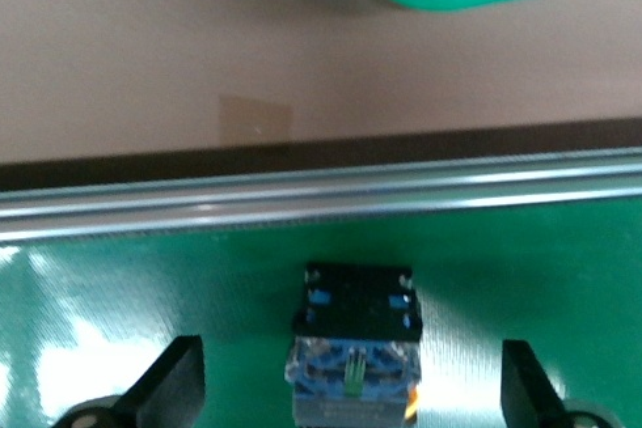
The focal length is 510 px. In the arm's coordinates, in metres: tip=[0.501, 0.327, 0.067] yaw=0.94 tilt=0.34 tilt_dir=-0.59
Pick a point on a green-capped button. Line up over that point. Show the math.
Green-capped button: at (353, 357)
Where the gripper would land: (357, 352)
Offset right in the picture ≈ 0.000 m
Offset up in the picture ≈ 0.012 m
Picture right, in the arm's axes = (cos(yaw), sin(yaw)) = (cos(0.94), sin(0.94)) = (0.590, 0.808)
Picture up, in the arm's axes = (-sin(yaw), cos(yaw)) = (-0.808, 0.590)
Move = offset right * picture right + offset up * picture up = 0.000 * (0.590, 0.808) + 0.012 * (-0.808, 0.590) = (-0.010, 0.007) m
Target = tip + move = (0.501, 0.327) + (-0.010, 0.007) = (0.491, 0.334) m
Distance to move = sqrt((-0.010)^2 + 0.007^2) = 0.012 m
Lined up to begin with (within 0.02 m)? 0.012 < 0.02, so yes
